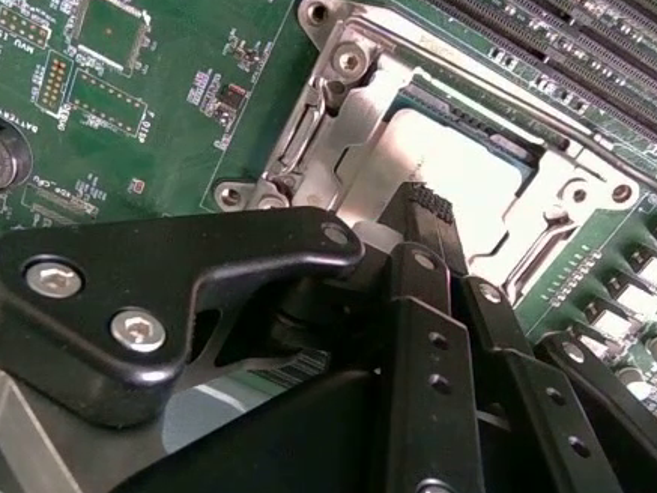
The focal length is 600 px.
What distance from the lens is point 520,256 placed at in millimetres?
165

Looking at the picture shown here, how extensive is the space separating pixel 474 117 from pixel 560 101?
0.02 m

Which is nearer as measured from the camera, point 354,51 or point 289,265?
point 289,265

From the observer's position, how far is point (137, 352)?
0.07 m

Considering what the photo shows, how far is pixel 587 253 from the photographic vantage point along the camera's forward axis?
168mm

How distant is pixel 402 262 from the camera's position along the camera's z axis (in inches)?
4.63

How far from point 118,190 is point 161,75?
3.8cm

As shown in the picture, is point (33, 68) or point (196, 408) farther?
point (196, 408)

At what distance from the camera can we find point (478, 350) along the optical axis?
0.11 meters

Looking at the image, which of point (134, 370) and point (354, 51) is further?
point (354, 51)

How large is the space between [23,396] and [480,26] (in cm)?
12.3

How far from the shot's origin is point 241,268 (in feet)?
0.32

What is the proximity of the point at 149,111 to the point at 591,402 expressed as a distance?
13.1 centimetres

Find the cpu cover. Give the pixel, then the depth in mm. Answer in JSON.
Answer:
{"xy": [382, 148], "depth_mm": 154}

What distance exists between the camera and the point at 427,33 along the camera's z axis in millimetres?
146

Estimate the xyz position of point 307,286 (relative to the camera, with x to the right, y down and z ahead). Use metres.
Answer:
(-0.004, 0.007, 0.111)

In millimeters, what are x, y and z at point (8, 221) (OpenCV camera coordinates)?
(-98, -8, 188)

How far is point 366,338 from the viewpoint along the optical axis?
10.5cm
